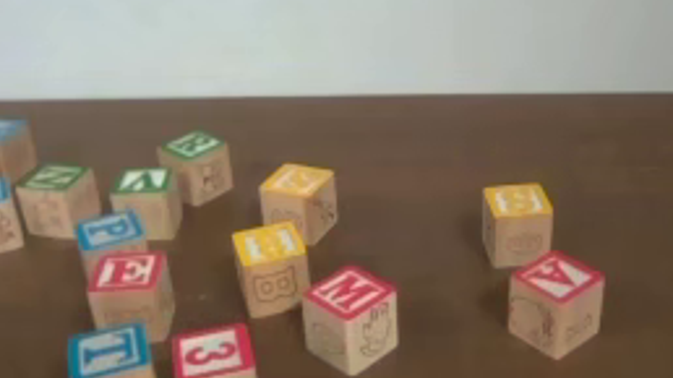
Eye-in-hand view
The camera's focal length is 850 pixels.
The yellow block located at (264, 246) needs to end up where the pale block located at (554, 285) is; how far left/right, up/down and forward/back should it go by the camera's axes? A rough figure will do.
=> 13 centimetres to the right, 1 centimetre down, 3 centimetres back
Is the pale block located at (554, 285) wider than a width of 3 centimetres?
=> yes
